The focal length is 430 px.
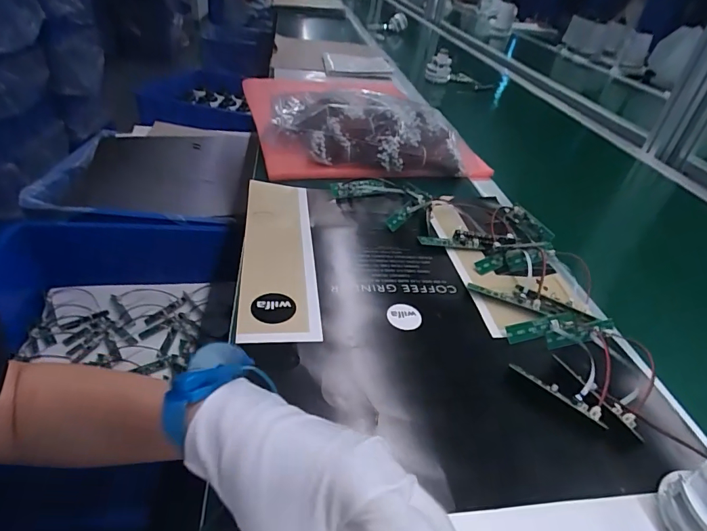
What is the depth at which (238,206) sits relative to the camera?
111.2 centimetres

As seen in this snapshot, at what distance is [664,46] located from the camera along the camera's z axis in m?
1.817

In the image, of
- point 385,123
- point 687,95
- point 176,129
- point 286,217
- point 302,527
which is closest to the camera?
point 302,527

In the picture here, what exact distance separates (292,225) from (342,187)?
0.336ft

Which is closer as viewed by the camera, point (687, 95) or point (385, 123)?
point (385, 123)

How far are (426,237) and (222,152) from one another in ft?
2.514

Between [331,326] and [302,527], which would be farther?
[331,326]

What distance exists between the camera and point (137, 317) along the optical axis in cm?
82.9

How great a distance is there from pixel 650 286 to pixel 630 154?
0.342 meters

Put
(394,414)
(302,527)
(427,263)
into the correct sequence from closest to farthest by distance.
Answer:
1. (302,527)
2. (394,414)
3. (427,263)

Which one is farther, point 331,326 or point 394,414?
point 331,326

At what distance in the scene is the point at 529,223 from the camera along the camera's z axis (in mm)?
591

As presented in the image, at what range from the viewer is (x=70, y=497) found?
1.914ft

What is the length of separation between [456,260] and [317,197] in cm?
21.7

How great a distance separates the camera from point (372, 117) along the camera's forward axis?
2.162 ft

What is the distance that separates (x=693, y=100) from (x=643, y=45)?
4.400 feet

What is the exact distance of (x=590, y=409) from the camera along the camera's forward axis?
34.3cm

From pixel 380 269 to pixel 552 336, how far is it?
18.6 cm

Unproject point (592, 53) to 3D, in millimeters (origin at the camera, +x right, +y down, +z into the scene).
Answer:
(1299, -1155, 2351)

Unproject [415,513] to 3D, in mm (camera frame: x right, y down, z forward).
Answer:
(26, 103, 180)

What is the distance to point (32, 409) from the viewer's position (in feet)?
0.867

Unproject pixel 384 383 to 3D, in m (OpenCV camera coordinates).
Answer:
(0.025, 0.098, 0.357)

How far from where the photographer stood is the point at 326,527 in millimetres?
184
